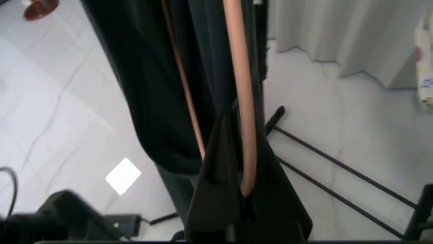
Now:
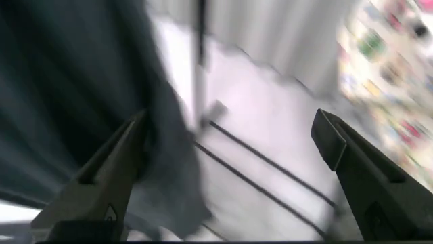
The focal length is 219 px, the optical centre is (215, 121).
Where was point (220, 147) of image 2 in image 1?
[284, 150]
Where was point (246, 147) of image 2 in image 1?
[312, 149]
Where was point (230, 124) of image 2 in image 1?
[291, 125]
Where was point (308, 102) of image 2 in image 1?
[381, 97]
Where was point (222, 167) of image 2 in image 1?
[288, 170]
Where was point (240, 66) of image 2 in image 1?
[300, 65]
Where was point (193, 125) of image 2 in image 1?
hidden
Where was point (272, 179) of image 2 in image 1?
[342, 182]
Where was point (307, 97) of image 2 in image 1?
[379, 91]
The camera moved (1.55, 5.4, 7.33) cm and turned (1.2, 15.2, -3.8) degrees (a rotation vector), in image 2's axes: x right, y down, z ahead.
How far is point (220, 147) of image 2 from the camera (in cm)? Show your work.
Match in image 1: (284, 150)
Lens distortion: small
Without the rotation = (284, 150) rotated by (-1.2, -15.2, 3.8) degrees = (222, 156)
Disparity in y = 156 − 147 = 9 px, too small to triangulate
Depth ≈ 109.8 cm
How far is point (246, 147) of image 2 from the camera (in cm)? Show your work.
Match in image 1: (312, 149)
Lens distortion: small
Without the rotation = (312, 149) rotated by (-1.2, -15.2, 3.8) degrees = (247, 156)
Disparity in y = 156 − 147 = 9 px, too small to triangulate
Depth ≈ 110.9 cm
